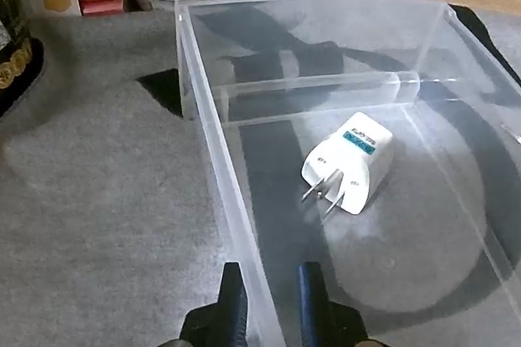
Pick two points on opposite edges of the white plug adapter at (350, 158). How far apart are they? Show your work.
True size ≈ 4.6 cm
Edges: (324, 199), (376, 121)
Apparent size = sqrt((376 - 324)^2 + (199 - 121)^2) = 94 px
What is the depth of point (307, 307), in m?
0.095
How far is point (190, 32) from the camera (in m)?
0.157
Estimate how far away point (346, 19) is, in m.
0.202
